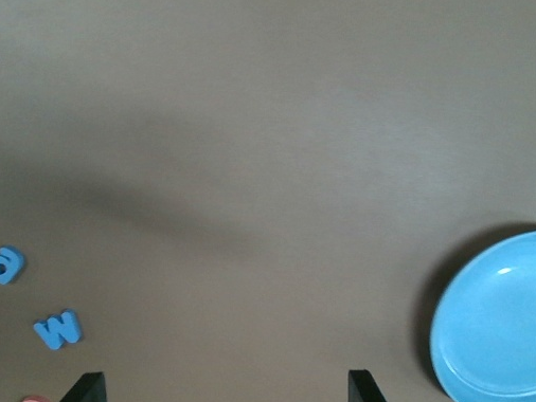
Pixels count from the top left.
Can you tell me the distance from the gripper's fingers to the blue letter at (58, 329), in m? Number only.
0.287

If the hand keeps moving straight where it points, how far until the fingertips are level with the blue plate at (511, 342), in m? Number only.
0.230

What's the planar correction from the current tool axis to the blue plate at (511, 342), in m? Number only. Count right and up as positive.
[0.268, -0.082]

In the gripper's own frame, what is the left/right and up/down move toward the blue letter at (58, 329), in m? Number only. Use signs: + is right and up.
[-0.174, -0.063]

